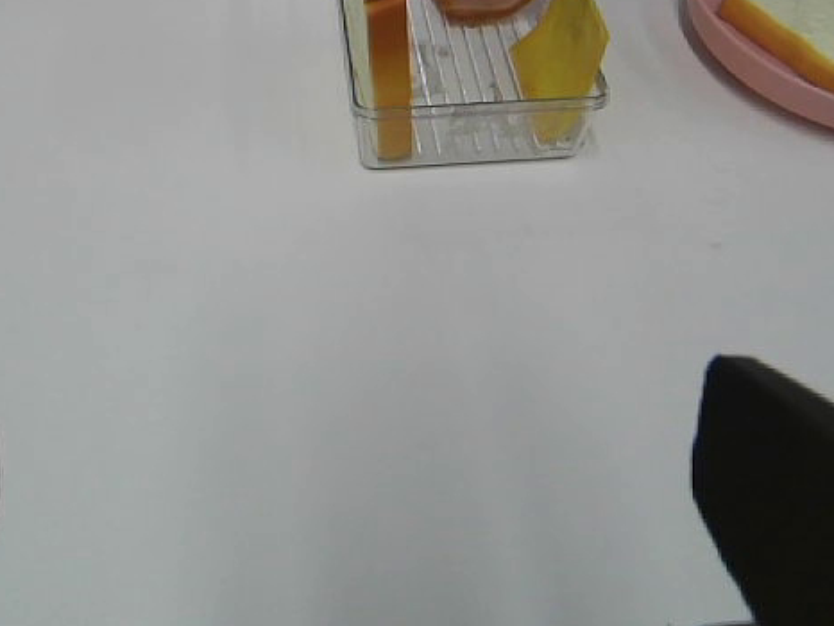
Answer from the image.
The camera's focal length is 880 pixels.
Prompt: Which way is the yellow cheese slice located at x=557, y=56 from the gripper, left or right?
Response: right

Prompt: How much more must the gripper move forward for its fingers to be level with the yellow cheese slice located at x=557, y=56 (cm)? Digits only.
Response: 39.1

